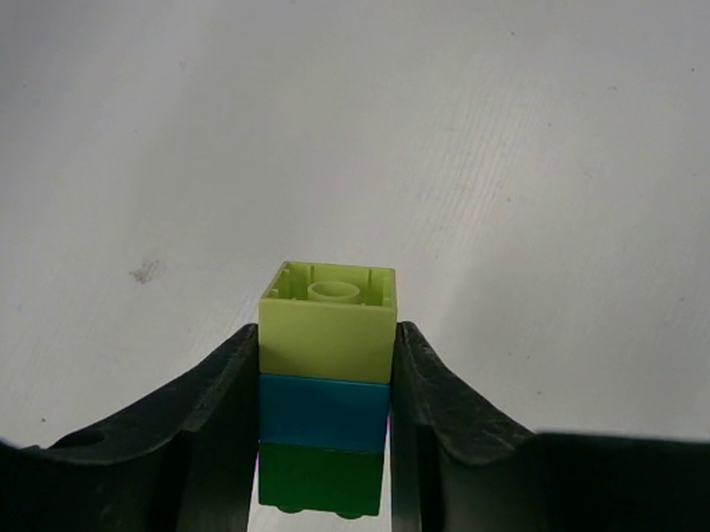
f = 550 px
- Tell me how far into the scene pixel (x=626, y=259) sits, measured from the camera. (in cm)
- 30.6cm
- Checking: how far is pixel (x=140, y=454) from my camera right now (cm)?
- 6.1cm
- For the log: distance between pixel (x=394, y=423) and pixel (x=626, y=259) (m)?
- 0.248m
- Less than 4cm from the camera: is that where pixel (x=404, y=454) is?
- no
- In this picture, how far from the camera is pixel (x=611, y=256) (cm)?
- 30.7cm
